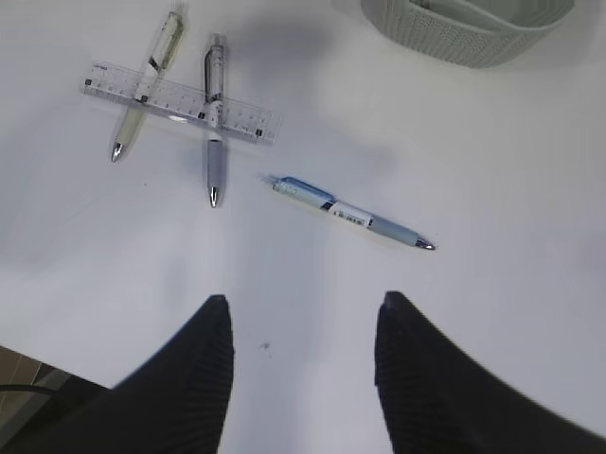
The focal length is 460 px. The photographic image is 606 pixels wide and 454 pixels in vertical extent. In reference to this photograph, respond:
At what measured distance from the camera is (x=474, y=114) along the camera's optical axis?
1.276 ft

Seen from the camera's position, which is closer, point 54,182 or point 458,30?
point 458,30

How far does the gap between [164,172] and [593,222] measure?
13.75 inches

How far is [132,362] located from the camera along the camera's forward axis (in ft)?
1.204

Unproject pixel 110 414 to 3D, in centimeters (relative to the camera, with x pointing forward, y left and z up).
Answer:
(6.8, 2.8, -3.0)

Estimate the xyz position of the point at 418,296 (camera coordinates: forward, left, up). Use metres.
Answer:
(0.368, -0.090, -0.069)

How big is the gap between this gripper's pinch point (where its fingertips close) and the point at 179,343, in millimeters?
38

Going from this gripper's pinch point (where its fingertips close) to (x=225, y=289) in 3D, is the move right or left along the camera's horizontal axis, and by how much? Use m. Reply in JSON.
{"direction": "left", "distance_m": 0.062}

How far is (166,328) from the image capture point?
0.370m

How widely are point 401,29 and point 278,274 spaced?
0.711ft

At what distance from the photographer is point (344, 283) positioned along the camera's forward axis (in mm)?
371

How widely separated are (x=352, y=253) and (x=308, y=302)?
53 millimetres

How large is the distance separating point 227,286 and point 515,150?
259 mm

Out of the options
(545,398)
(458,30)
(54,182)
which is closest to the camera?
(458,30)

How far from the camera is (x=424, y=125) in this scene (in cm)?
38.9

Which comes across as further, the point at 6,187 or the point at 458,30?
the point at 6,187

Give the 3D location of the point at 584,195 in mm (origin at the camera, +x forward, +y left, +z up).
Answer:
(376, -224, 11)

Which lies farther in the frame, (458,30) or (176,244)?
(176,244)

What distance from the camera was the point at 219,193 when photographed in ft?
1.254

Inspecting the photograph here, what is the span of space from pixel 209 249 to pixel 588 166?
1.030ft

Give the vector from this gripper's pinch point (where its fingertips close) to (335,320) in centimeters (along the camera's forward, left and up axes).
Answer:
(24.6, -2.5, -6.2)

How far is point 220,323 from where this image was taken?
10.2cm

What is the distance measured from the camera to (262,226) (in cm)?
38.0

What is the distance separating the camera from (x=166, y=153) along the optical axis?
0.391m

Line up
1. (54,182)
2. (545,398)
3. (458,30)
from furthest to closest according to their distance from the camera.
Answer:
1. (54,182)
2. (545,398)
3. (458,30)

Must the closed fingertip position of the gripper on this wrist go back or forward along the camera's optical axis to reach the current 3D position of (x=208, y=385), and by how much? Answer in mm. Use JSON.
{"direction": "back", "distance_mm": 27}

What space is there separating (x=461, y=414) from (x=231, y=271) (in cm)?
31.8
